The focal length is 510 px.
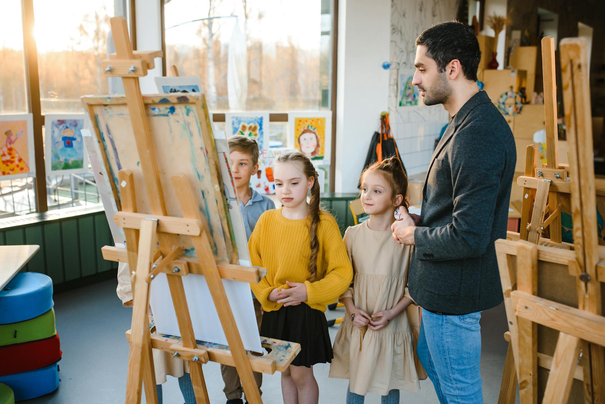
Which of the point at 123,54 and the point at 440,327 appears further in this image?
the point at 440,327

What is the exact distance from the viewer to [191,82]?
5.32 feet

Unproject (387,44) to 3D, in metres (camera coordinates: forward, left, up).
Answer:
(4.65, -0.77, 1.44)

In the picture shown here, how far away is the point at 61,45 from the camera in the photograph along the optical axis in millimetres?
3744

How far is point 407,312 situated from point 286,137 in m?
2.89

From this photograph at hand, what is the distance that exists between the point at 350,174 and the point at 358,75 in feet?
2.92

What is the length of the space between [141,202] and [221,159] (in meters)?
0.29

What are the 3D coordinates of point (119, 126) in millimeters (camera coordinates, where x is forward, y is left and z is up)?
(1385, 497, 206)

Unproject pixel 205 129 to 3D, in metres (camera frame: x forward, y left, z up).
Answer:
(1.29, 0.24, 0.18)

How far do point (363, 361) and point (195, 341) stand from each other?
24.5 inches

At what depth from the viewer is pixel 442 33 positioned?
1.45 m

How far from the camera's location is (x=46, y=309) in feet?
8.06

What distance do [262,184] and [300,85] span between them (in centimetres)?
96

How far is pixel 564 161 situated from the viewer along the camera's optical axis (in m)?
5.24

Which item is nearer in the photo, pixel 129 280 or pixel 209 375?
pixel 129 280

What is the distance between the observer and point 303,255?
1.80 meters

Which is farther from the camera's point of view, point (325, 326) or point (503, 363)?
point (503, 363)

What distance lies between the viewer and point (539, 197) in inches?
70.2

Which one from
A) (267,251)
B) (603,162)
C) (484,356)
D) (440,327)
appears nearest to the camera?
(440,327)

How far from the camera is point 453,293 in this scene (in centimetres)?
148

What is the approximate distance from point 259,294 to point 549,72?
125cm

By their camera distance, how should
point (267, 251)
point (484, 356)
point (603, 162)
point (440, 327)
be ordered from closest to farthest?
point (440, 327)
point (267, 251)
point (484, 356)
point (603, 162)

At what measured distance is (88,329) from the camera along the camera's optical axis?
3.20 meters
